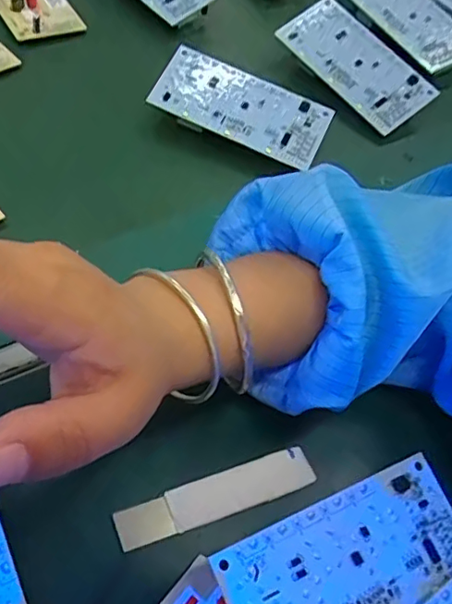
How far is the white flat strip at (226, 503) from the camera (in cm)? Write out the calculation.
Edge pixels: (116, 533), (310, 464)
True size ≈ 9.5 cm
Apparent size = √((310 - 116)² + (533 - 464)²) = 206 px
Focal length ≈ 570 px
Distance = focal length × true size / apparent size = 570 × 9.5 / 206 = 26.3 cm
